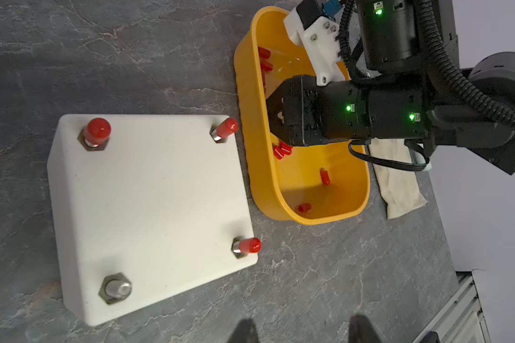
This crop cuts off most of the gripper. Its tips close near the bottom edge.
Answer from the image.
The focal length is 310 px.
If the end effector travels 600 millimeters straight along where it's pointed, does it stop short of the yellow tray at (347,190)?
Options: Yes | No

No

The yellow tray sideways from the fingers: how far?
Options: 69 millimeters to the left | 69 millimeters to the right

69 millimeters to the right

